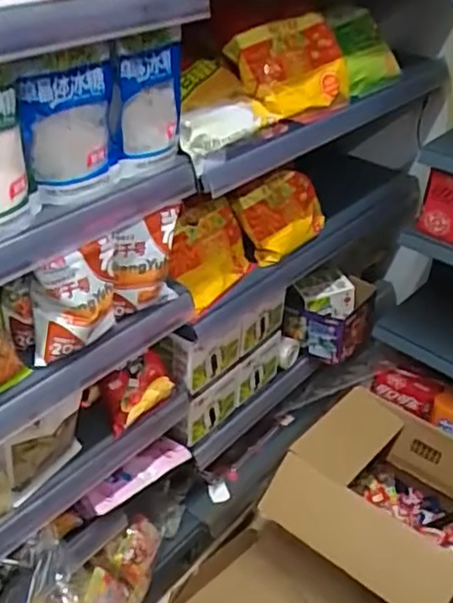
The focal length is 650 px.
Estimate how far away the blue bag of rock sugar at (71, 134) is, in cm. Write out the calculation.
Endpoints: (65, 50), (65, 203)
Physical size ≈ 19.0 cm
Apparent size = 203 - 50 = 153 px
Distance = focal length * physical size / apparent size = 650 * 19.0 / 153 = 80.7 cm
